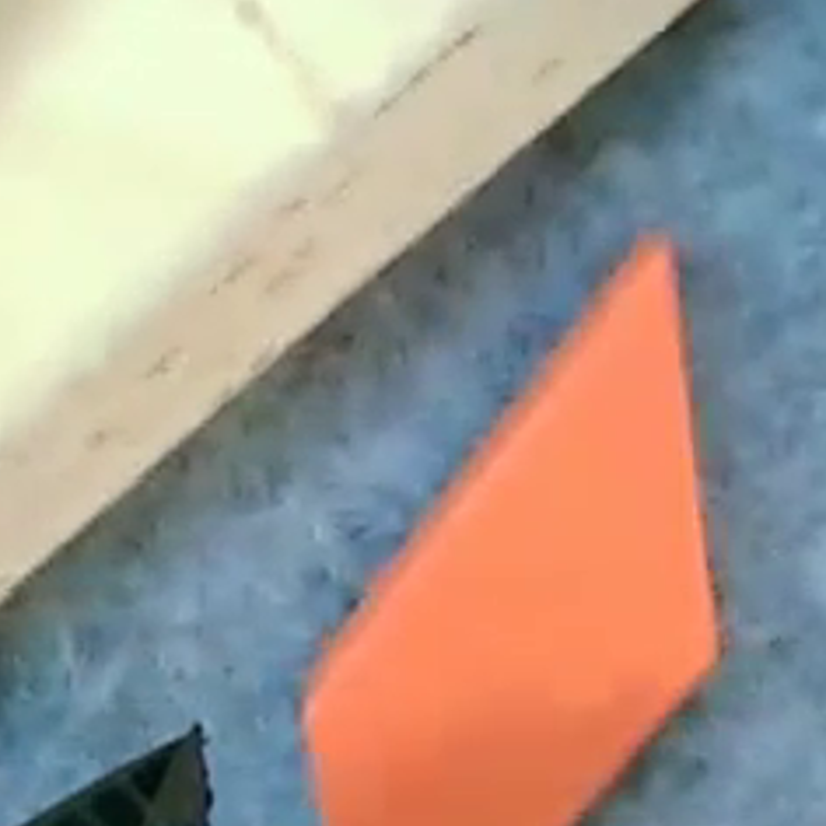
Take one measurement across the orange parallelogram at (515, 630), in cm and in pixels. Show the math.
True span ≈ 2.7 cm
Endpoints: (405, 547), (653, 736)
Span in the image = sqrt((653 - 405)^2 + (736 - 547)^2) = 312 px
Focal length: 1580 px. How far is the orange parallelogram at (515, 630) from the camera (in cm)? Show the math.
Depth = focal length * true span / span in the image = 1580 * 2.7 / 312 = 13.7 cm
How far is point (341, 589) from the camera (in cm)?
14.4
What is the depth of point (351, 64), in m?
0.125
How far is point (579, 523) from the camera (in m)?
0.130
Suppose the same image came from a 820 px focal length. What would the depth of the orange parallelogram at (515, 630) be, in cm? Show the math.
Depth = focal length * true span / span in the image = 820 * 2.7 / 312 = 7.1 cm
